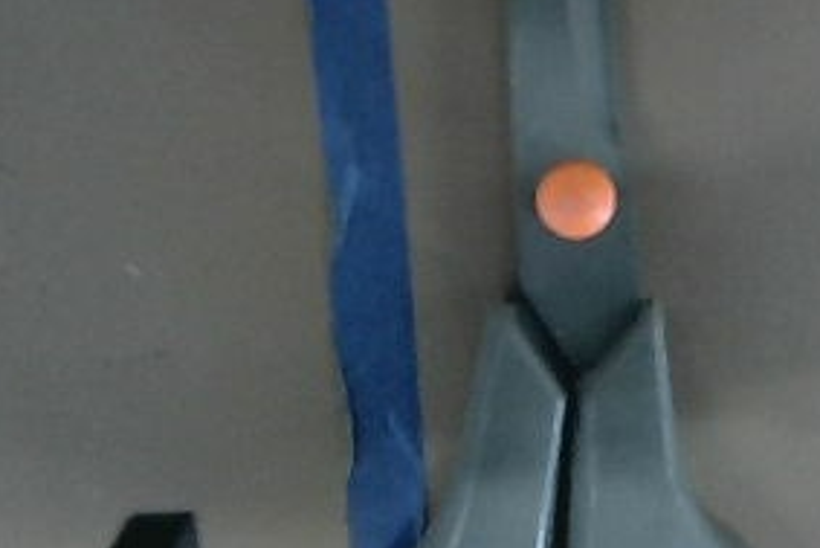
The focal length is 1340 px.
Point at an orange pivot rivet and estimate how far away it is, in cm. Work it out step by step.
Position in the image: (575, 204)
Edges: (576, 160), (576, 239)
Span in the image = 239 - 160 = 79 px
True span ≈ 1.0 cm
Distance = focal length · true span / span in the image = 1340 · 1.0 / 79 = 17.0 cm
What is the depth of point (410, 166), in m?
0.173
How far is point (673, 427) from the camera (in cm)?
17.9
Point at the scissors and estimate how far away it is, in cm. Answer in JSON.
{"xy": [566, 456], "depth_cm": 18.0}
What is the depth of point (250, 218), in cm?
17.2
